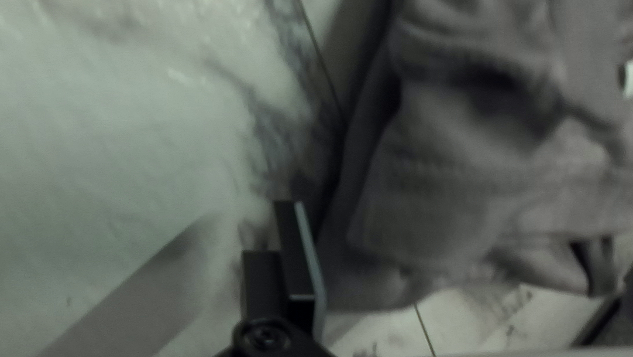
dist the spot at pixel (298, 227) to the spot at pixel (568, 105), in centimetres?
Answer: Around 6.3 cm.
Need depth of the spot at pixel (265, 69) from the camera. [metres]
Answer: Around 0.151 m.
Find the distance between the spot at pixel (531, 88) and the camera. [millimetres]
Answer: Around 137 mm.
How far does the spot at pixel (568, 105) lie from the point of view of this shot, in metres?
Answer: Around 0.142 m.
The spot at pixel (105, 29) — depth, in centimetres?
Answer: Around 12.1 cm.
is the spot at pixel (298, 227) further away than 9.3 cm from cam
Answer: Yes.
